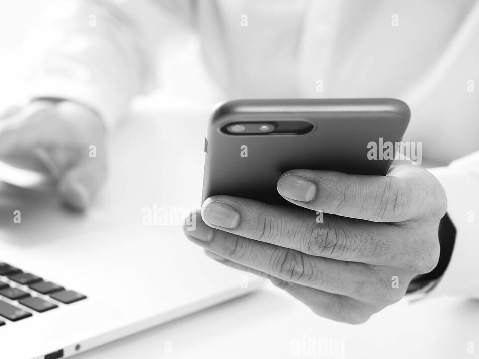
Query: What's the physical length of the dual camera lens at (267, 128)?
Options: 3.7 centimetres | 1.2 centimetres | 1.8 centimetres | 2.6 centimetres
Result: 3.7 centimetres
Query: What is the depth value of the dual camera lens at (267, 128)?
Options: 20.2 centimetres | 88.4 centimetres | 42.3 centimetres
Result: 42.3 centimetres
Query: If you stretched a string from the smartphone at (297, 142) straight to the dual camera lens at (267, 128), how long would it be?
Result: 1.7 centimetres
